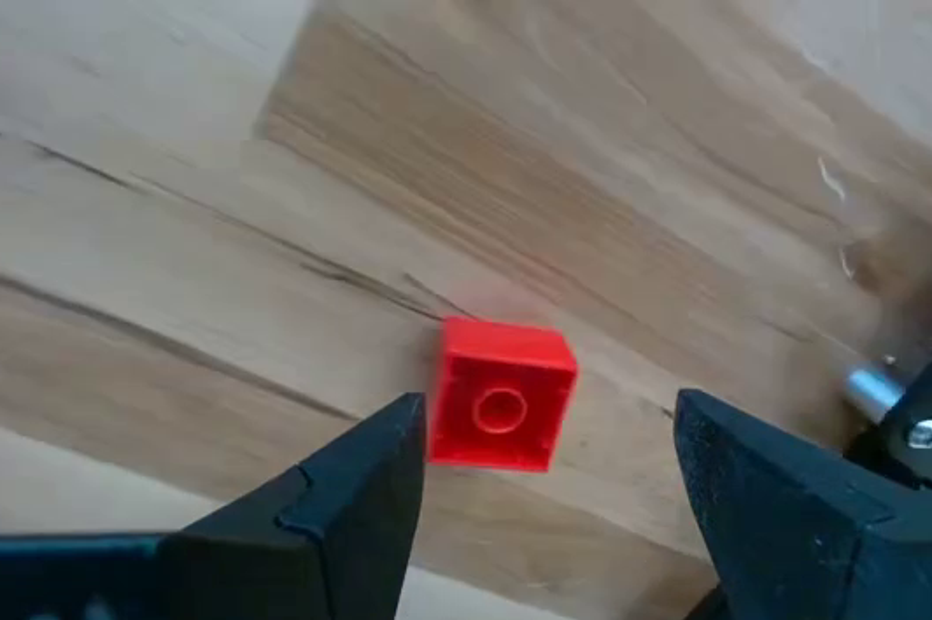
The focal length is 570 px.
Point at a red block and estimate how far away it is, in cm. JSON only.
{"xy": [510, 366], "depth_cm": 13.3}
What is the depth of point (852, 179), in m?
0.153
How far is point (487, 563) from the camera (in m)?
0.190
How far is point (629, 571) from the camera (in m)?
0.203
